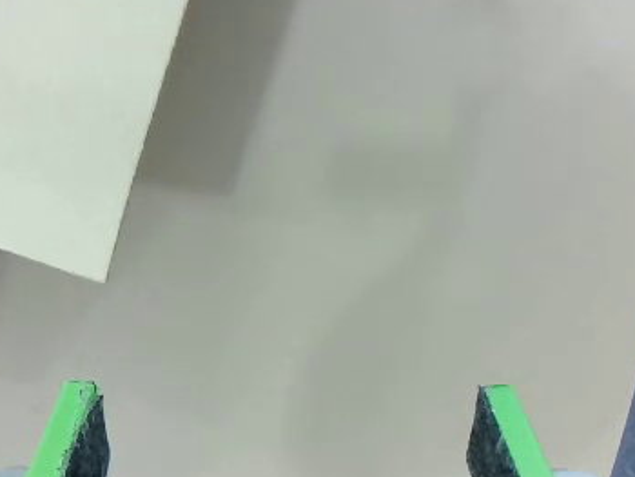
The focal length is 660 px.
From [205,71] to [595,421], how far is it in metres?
0.365

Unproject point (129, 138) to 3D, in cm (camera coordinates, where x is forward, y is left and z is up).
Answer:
(31.4, 9.3, 4.9)

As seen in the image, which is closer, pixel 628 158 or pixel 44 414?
pixel 44 414

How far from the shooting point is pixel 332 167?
1.369 ft

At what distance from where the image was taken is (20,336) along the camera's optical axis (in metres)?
0.392

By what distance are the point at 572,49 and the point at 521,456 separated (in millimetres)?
403

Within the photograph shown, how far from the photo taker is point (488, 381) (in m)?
0.425

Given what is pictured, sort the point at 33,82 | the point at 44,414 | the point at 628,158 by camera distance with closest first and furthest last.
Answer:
the point at 33,82 < the point at 44,414 < the point at 628,158

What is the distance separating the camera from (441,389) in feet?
1.382

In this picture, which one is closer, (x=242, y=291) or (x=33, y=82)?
(x=33, y=82)

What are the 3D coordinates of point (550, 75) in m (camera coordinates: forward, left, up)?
(0.436, -0.166, 0.115)

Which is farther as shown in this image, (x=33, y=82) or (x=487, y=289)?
(x=487, y=289)

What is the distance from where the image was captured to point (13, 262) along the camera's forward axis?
1.287 ft

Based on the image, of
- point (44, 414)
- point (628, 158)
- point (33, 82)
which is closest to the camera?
point (33, 82)

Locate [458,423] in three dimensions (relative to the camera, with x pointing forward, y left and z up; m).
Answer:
(0.422, -0.094, -0.124)

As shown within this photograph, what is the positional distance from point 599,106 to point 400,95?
15.2 centimetres

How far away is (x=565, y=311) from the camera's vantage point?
0.432 metres

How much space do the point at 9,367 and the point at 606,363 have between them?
0.411 m

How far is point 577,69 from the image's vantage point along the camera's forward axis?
439mm

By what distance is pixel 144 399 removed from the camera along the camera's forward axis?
40.0cm

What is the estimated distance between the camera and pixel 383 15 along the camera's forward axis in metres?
0.424

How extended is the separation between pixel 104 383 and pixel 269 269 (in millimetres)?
130

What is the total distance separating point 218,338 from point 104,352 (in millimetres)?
74
